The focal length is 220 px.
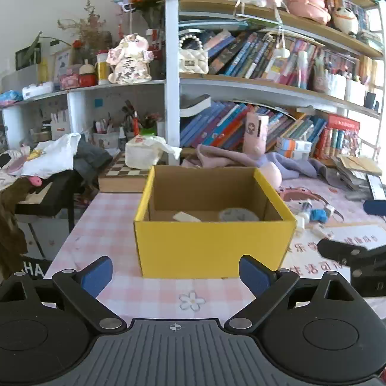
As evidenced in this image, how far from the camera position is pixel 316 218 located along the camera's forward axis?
506 millimetres

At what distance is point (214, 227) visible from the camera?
11.70 inches

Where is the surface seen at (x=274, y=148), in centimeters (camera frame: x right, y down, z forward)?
(32.9, -17.9, 83.4)

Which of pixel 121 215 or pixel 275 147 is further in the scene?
pixel 275 147

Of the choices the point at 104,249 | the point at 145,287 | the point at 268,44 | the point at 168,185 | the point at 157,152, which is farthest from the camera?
the point at 268,44

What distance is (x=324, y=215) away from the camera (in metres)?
0.505

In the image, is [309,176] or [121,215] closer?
[121,215]

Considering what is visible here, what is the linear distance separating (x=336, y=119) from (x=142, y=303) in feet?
3.389

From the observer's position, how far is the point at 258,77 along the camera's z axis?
0.734 metres

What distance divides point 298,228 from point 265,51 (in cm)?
65.9

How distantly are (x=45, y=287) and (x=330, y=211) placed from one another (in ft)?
2.056

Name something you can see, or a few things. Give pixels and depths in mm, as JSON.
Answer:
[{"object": "yellow box", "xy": [214, 246], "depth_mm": 313}, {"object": "tablecloth", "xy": [105, 228], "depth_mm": 455}, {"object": "tissue pack", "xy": [143, 153], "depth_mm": 600}]

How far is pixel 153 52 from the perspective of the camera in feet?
2.129

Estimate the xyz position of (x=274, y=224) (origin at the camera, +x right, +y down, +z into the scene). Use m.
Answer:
(0.117, 0.043, 0.300)

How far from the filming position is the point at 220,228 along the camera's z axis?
29.8cm

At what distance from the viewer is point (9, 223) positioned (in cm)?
48.6

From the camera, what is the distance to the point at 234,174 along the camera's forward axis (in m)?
0.487

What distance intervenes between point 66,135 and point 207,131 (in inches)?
20.44
